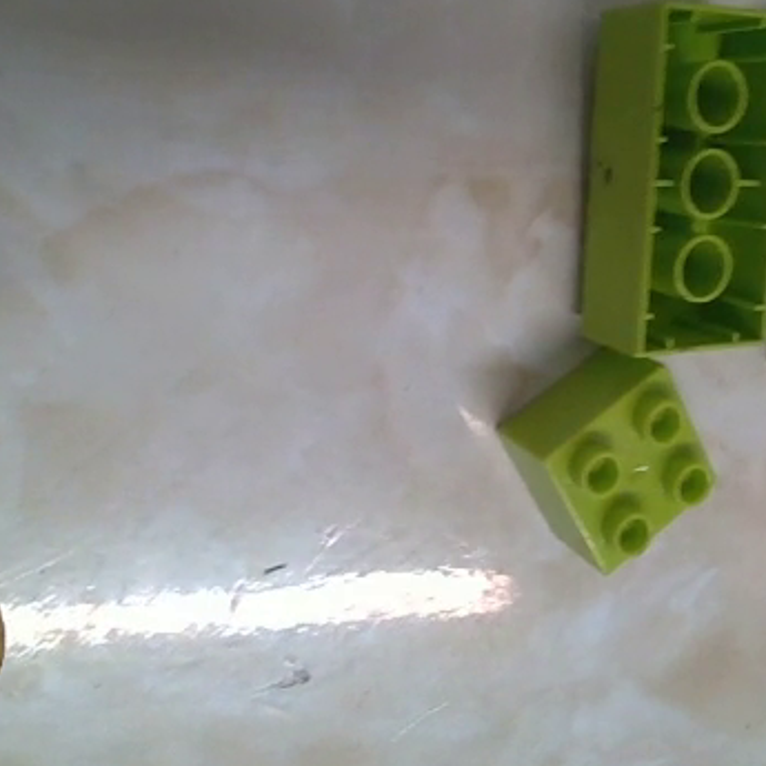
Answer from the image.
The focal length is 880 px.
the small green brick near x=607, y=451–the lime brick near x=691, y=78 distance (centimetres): 7.0
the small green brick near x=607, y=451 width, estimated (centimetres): 3.5
